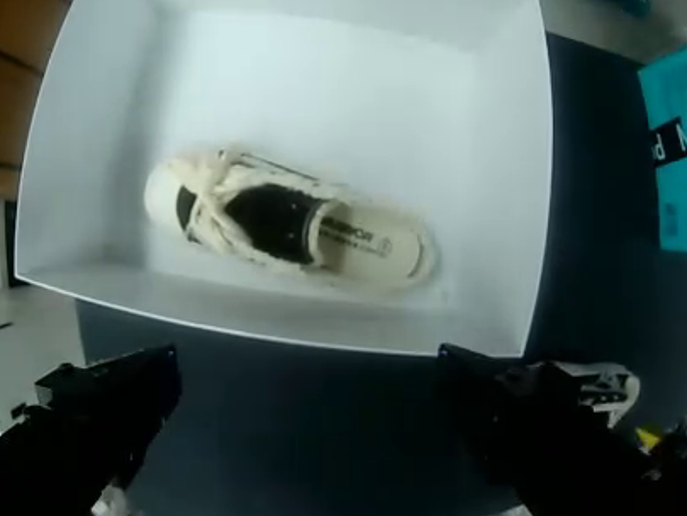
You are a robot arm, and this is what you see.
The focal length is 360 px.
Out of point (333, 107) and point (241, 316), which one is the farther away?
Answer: Point (333, 107).
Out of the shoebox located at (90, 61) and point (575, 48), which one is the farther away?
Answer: Point (575, 48).
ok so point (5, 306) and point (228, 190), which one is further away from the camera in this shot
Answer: Point (5, 306).
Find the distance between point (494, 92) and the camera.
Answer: ~11.5in.
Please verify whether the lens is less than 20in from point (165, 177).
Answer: Yep.
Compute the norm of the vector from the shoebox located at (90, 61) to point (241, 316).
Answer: ~10.2in.
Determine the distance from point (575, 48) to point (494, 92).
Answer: ~9.3in.
